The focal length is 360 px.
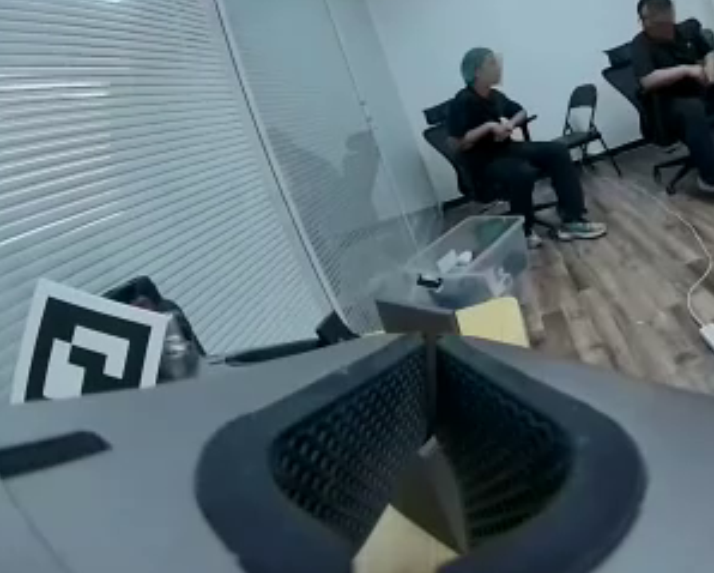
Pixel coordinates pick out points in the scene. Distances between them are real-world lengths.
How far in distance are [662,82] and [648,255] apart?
105.2cm

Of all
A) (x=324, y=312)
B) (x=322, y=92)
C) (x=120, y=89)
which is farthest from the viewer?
(x=322, y=92)

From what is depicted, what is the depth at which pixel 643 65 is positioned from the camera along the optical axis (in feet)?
4.69

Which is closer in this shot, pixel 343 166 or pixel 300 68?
pixel 300 68

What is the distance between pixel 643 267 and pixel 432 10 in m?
2.82

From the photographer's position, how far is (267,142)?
1.11 meters

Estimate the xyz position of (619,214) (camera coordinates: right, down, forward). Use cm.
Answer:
(158.7, -34.5, 183.4)

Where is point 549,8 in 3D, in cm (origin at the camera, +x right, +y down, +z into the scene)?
(165.5, -236.4, 221.9)

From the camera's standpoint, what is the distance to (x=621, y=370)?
1.09 meters

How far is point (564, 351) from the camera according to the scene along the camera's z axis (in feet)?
4.26

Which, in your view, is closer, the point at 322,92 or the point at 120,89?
the point at 120,89

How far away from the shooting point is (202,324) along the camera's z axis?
83.2 centimetres

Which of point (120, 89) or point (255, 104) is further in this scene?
point (255, 104)

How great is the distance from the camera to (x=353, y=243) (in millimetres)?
1557

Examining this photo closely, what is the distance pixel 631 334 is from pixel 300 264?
48.20 inches

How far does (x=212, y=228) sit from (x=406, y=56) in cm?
285.9

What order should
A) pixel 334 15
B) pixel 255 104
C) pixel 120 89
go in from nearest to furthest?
pixel 120 89
pixel 255 104
pixel 334 15

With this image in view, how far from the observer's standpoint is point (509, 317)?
0.48 meters

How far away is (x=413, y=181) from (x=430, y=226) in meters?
0.38

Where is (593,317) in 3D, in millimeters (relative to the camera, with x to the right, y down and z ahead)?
(952, 185, 1351)

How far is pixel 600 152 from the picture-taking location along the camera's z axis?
2.60m

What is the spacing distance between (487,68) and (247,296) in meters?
1.76

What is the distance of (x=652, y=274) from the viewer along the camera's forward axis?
1.33 meters
